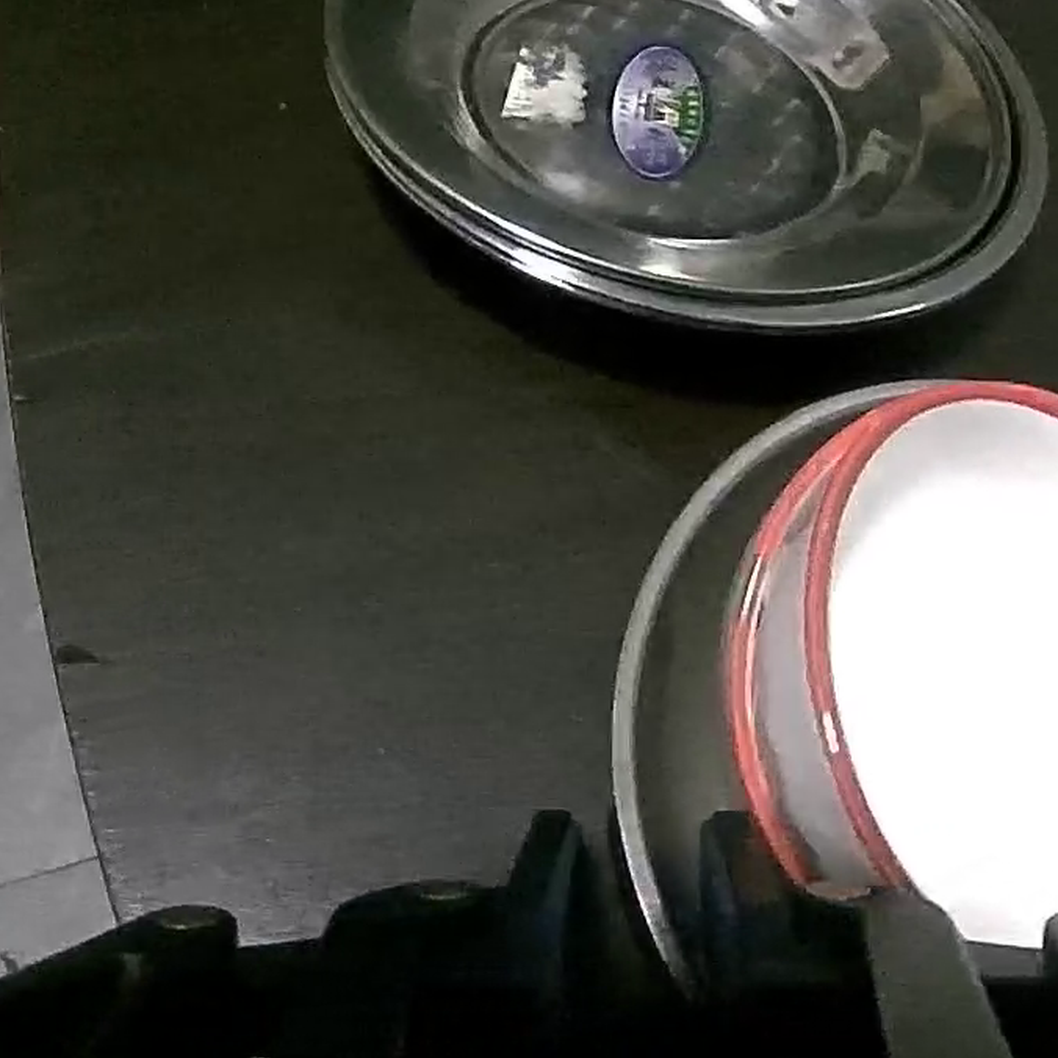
- the blue oval sticker distance from lens (mm): 261
- grip width for the blue oval sticker (mm): 22
- Euclidean distance the dark oval table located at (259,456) to the blue oval sticker located at (661,111) (mm): 124
